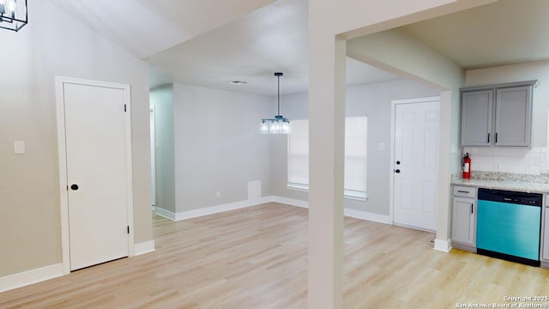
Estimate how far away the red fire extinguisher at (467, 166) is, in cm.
443.8
